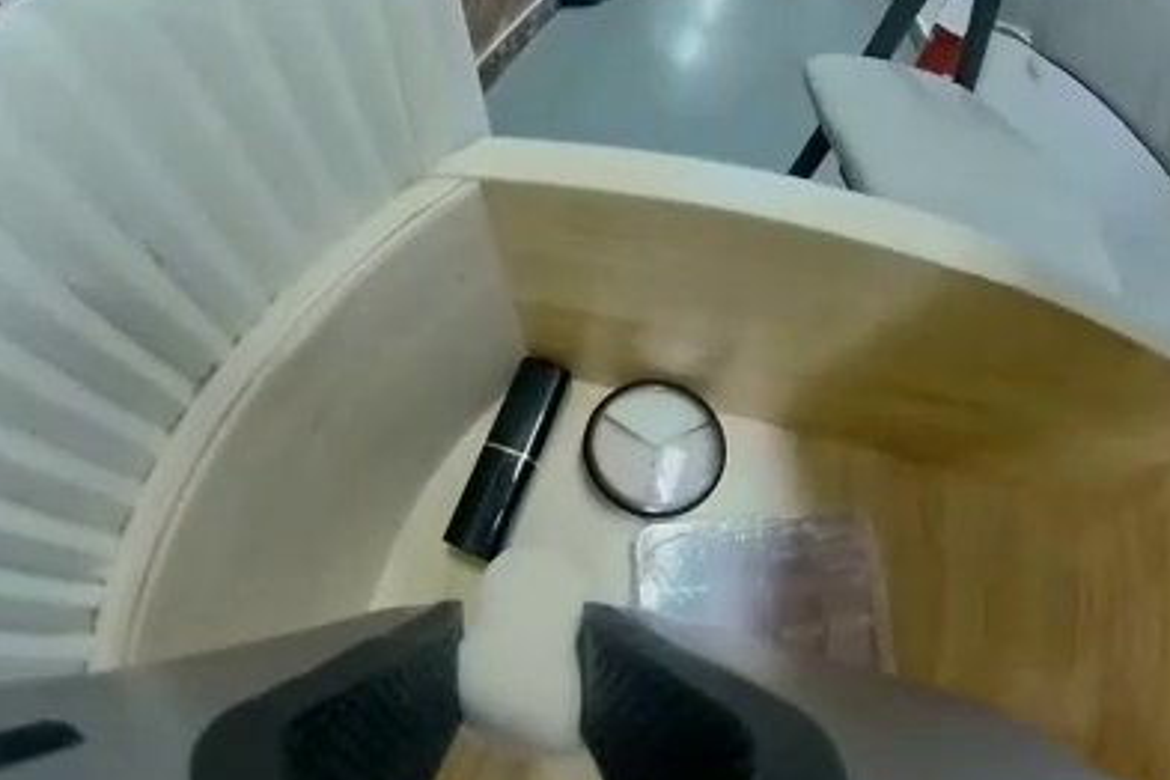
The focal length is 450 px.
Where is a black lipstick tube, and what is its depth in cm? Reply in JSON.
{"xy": [501, 474], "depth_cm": 15.1}
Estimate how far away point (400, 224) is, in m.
0.094
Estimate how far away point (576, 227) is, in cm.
10.2
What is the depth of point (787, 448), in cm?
15.4
